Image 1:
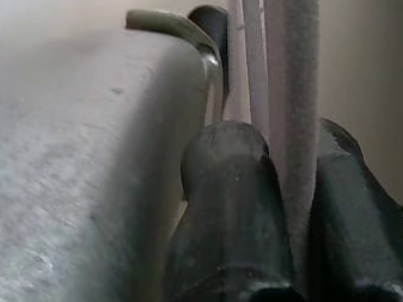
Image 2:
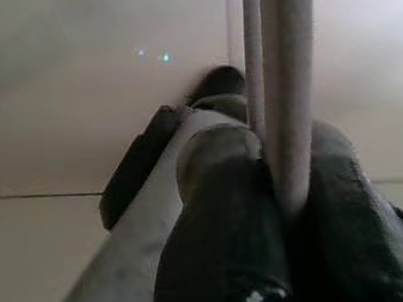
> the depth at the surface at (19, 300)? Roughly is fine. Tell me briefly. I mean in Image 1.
Around 76 millimeters.
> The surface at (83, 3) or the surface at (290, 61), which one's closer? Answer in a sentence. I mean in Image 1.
The surface at (290, 61) sits closer.
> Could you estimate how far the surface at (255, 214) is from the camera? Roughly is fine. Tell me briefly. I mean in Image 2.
Estimated at 62 millimeters.
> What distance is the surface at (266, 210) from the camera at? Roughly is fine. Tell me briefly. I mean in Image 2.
Roughly 63 millimeters from the viewpoint.
